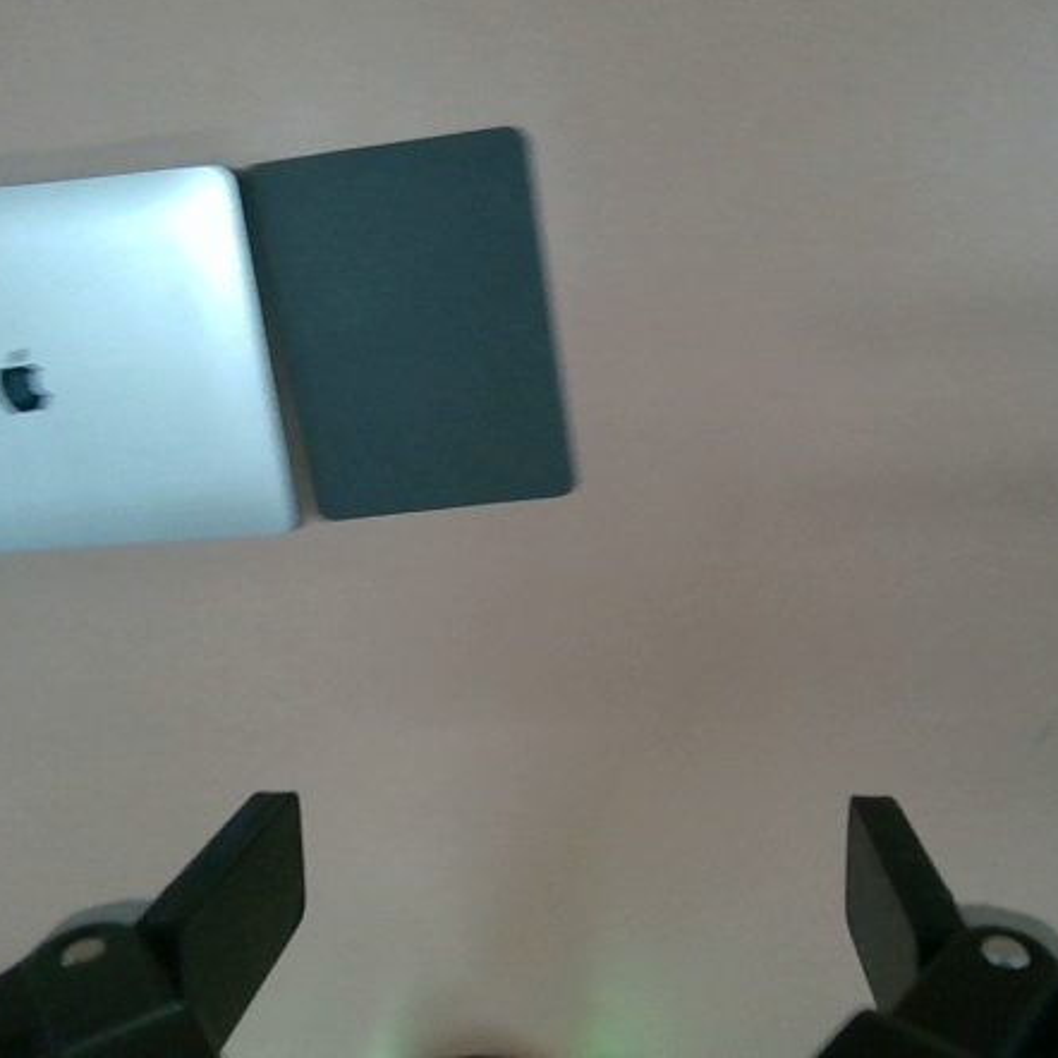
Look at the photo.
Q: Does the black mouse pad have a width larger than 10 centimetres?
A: yes
